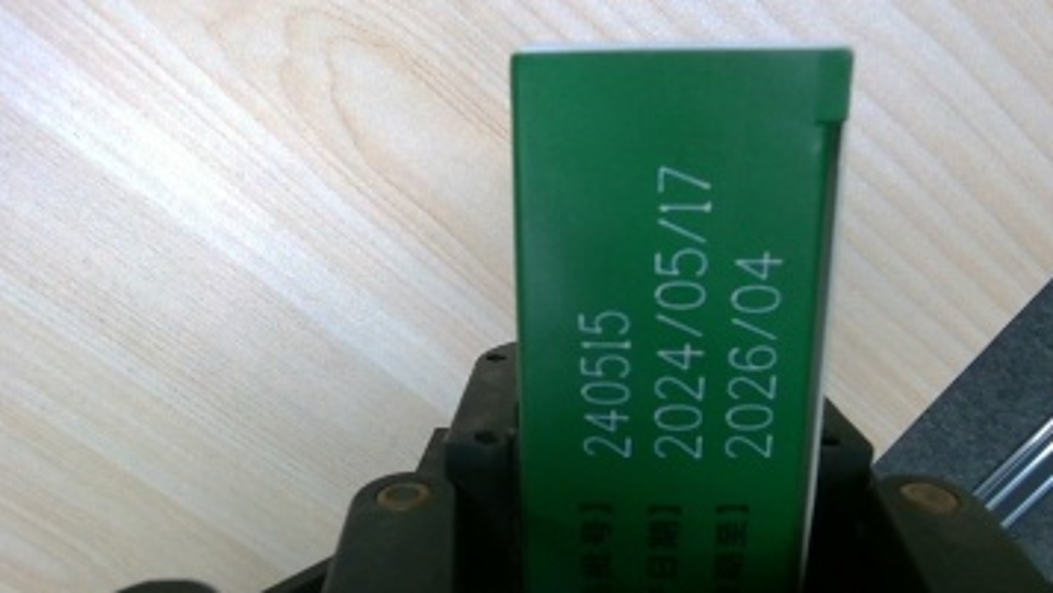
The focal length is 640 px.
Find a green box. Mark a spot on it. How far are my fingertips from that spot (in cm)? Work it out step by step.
Where the fingertips would meet: at (622, 390), depth ≈ 11.2 cm
Green box: at (679, 140), depth ≈ 5.8 cm
Ahead = object depth - fingertip depth = 5.8 - 11.2 = -5.4 cm
Right of the fingertips ≈ 0.1 cm
Down from the fingertips ≈ -2.6 cm
Total distance = √(ahead² + right² + down²) = √((-5.4)² + 0.1² + (-2.6)²) = 6.0 cm
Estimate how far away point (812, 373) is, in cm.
6.4
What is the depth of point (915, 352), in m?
0.206
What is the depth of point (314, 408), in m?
0.206
